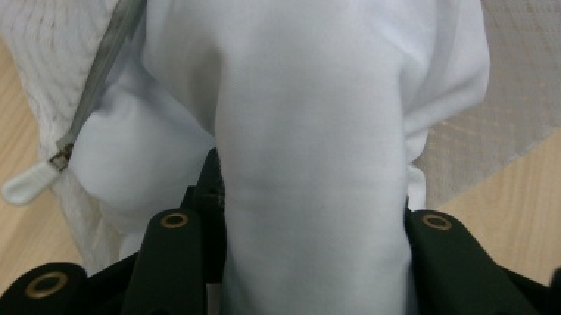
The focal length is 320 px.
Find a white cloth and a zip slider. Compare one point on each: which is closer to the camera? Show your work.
White cloth: at (307, 68), depth ~ 6.0 cm
Zip slider: at (24, 187), depth ~ 13.7 cm
Comparison: 6.0 < 13.7
Closer: white cloth
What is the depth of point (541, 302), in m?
0.062
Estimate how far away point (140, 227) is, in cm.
13.2
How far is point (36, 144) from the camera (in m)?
0.165
